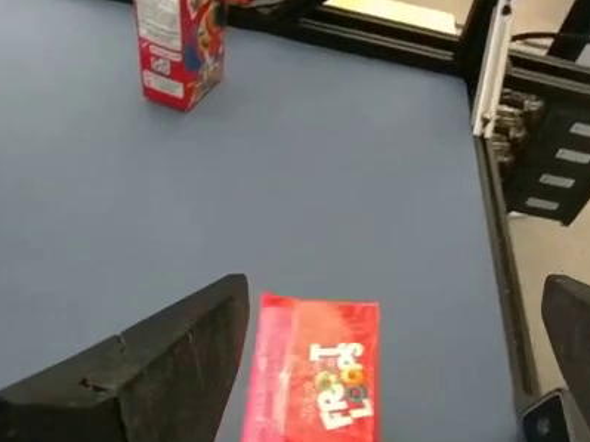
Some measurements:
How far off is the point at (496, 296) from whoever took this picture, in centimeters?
It's 33.5 centimeters away.
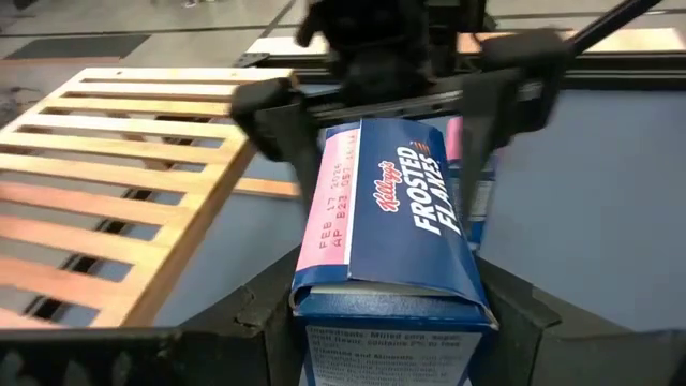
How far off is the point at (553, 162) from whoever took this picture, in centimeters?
It's 41.1 centimeters away.
